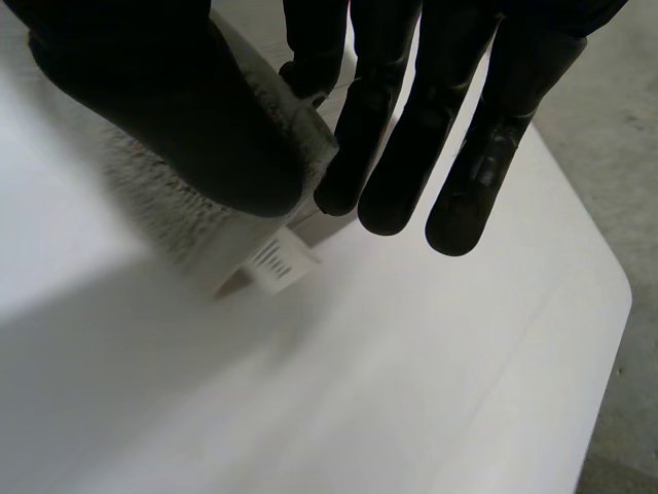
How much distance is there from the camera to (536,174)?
56.3 centimetres

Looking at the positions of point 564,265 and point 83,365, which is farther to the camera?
point 564,265

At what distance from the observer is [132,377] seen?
19.8cm

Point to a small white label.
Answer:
(276,262)

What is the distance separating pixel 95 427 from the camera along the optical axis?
185mm

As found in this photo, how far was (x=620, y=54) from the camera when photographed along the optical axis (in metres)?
0.54

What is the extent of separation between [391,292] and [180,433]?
0.17 meters

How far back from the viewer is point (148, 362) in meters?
0.20

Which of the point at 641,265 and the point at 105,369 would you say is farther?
the point at 641,265

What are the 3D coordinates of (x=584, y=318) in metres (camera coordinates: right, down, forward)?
(0.318, 0.092, 0.493)

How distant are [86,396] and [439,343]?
243 millimetres

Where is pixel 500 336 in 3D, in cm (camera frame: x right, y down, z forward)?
(16.1, 8.5, 37.3)

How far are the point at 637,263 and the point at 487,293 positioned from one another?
1.313ft

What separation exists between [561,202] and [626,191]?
0.341 feet

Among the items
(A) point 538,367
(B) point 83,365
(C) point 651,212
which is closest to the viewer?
(B) point 83,365

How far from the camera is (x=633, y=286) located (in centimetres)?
63.0

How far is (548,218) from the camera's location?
530 millimetres

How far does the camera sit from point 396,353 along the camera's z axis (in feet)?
0.96
